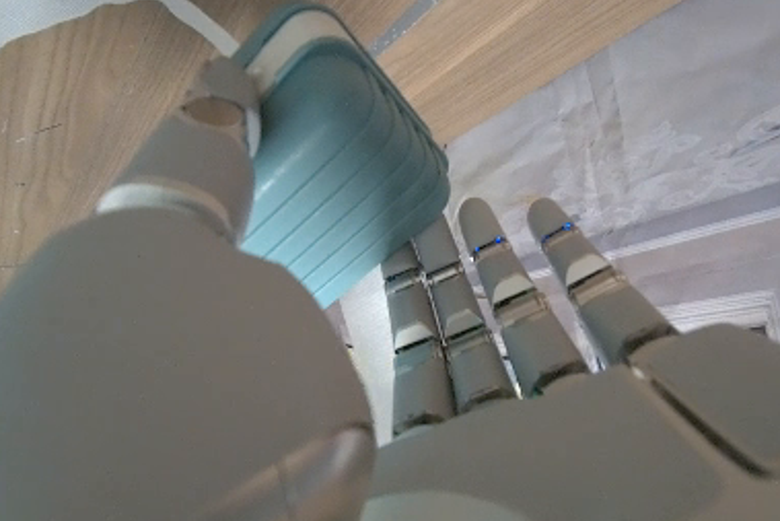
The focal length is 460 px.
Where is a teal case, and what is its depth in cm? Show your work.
Pixel: (348, 163)
Endpoints: (262, 96), (387, 252)
Span in the image = sqrt((387 - 262)**2 + (252 - 96)**2) = 200 px
True span ~ 5.7 cm
Depth = focal length * true span / span in the image = 460 * 5.7 / 200 = 13.1 cm
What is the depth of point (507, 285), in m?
0.137
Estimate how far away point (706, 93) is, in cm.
43.8
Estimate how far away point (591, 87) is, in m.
0.513
